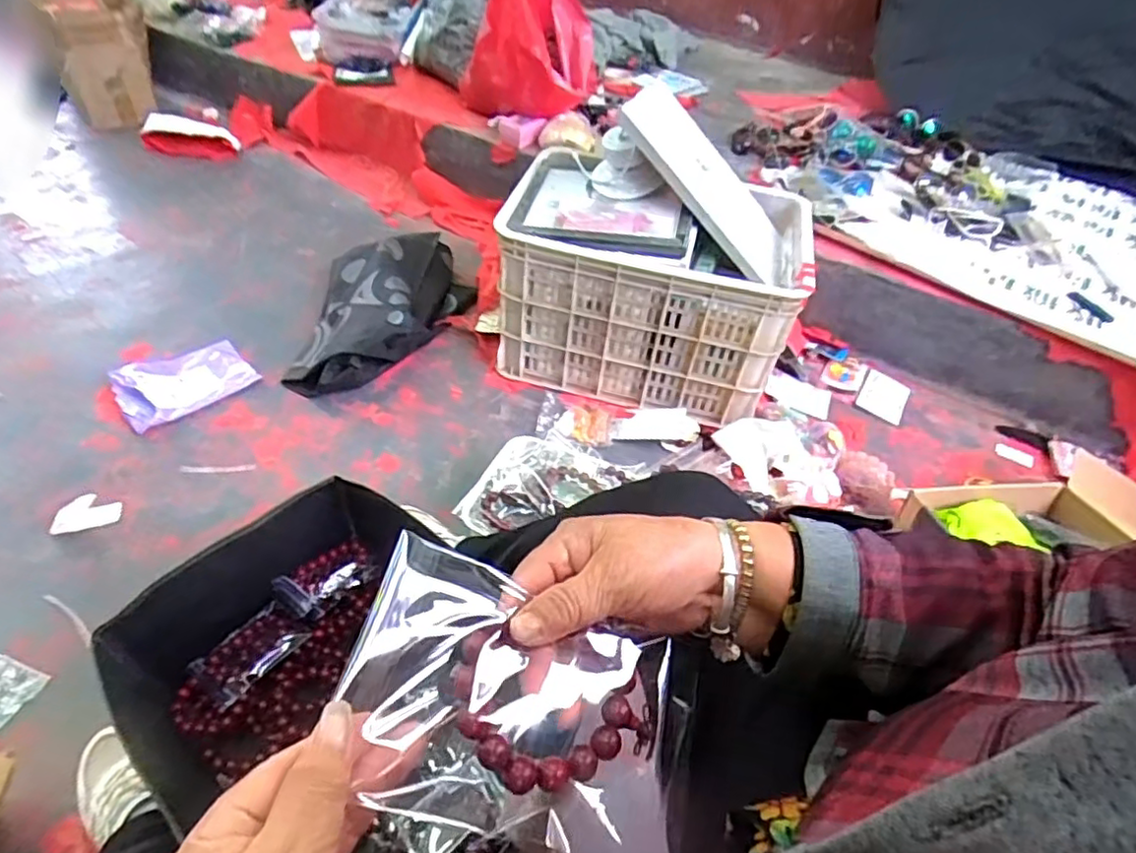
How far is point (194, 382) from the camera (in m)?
1.085
